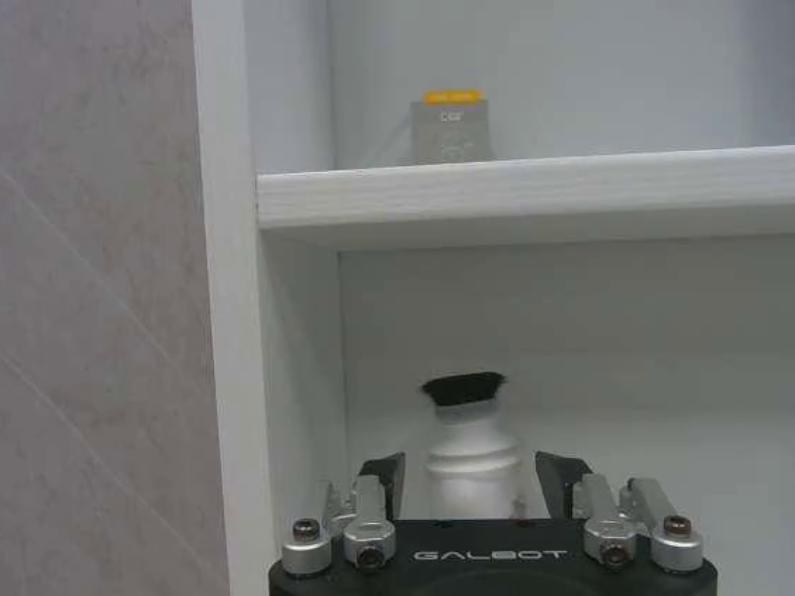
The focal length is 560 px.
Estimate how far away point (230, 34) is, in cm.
16.6
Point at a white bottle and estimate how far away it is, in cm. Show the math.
Pixel: (470, 455)
Opposite edges: (430, 452), (517, 442)
Apparent size = √((517 − 430)² + (452 − 442)²) = 88 px
True size ≈ 3.3 cm
Distance from the camera = focal length × true size / apparent size = 560 × 3.3 / 88 = 21.0 cm
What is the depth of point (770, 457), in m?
0.257
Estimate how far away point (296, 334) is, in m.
0.204
